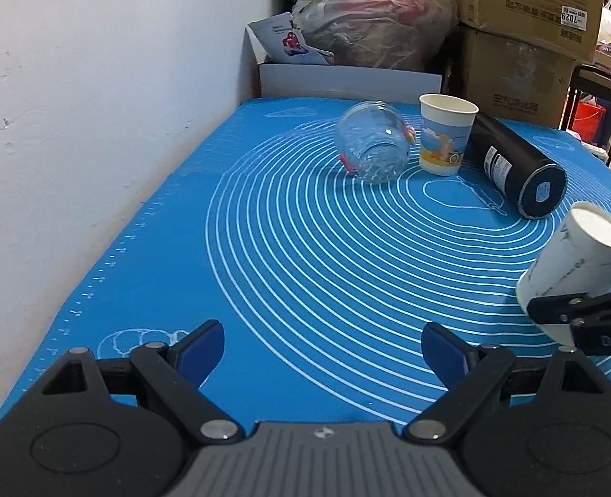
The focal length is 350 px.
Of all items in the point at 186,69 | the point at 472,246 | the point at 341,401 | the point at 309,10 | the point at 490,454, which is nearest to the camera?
the point at 490,454

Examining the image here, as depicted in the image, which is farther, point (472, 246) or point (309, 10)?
point (309, 10)

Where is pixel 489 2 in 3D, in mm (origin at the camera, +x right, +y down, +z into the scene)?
(314, -429, 444)

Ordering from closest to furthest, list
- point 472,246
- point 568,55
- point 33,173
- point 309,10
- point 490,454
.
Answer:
point 490,454 < point 33,173 < point 472,246 < point 568,55 < point 309,10

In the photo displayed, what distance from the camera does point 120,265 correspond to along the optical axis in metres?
0.275

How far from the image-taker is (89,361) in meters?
0.084

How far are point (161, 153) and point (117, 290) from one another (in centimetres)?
21.0

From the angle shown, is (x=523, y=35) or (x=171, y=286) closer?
(x=171, y=286)

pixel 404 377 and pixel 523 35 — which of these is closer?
pixel 404 377

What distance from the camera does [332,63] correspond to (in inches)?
23.91

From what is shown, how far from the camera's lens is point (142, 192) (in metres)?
0.370

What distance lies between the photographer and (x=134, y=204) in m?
0.357

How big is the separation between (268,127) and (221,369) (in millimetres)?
400

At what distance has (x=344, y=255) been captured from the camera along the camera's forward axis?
281mm

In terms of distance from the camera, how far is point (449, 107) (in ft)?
1.245

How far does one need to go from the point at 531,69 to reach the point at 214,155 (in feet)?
2.096

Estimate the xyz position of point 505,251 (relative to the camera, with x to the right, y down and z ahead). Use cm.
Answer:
(17.6, 0.3, 27.9)

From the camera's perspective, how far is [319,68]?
608 millimetres

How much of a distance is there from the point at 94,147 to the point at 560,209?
0.500 meters

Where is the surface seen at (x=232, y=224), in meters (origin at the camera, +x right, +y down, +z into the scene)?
(-0.066, -0.022, 0.317)

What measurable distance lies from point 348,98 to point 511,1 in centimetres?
36.9

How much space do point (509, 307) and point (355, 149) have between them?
21.0cm

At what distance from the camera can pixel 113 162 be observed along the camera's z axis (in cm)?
31.3
